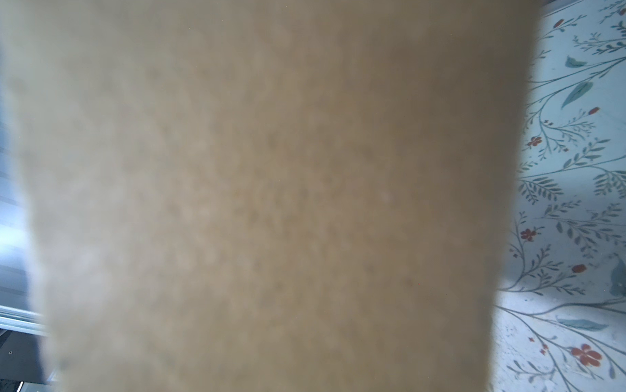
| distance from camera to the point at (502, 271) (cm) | 28 |
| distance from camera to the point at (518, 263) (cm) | 28 |
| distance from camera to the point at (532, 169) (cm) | 30 |
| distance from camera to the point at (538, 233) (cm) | 27 |
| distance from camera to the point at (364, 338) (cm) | 7 |
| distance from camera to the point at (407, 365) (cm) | 7 |
